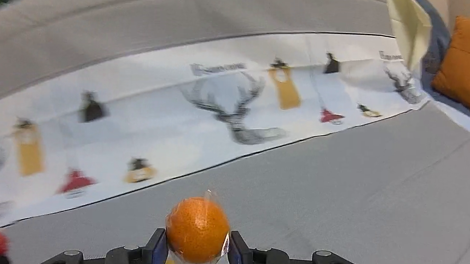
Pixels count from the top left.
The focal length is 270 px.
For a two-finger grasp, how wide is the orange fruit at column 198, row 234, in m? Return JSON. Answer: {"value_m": 0.031}
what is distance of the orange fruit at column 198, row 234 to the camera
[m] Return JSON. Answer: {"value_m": 0.126}
